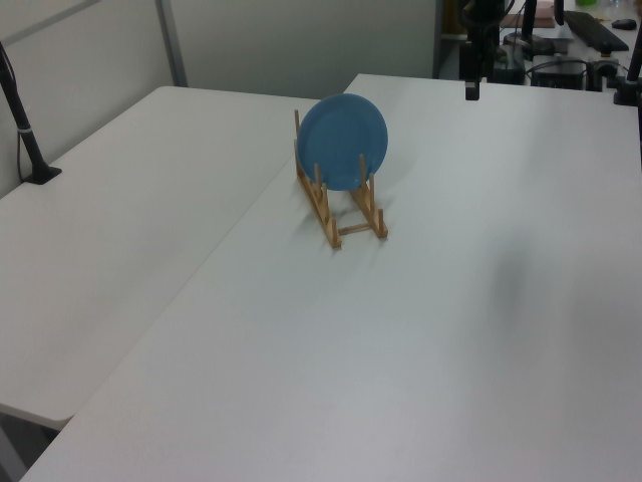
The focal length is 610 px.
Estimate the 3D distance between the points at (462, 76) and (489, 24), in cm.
8.5
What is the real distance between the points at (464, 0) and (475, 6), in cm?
2.0
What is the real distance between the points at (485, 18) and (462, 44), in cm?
5.0
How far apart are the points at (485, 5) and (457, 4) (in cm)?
4.6
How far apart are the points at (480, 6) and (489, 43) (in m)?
0.07
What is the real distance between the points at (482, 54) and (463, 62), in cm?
4.2
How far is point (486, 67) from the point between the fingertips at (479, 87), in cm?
4.7
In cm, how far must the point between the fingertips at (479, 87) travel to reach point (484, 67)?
4.7
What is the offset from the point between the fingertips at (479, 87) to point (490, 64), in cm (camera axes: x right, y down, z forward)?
2.1, -4.3, 1.3
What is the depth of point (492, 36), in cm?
99.1
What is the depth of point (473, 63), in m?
0.95
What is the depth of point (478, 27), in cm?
94.8
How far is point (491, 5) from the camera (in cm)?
92.7
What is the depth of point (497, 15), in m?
0.94
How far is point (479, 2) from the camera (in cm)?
92.5
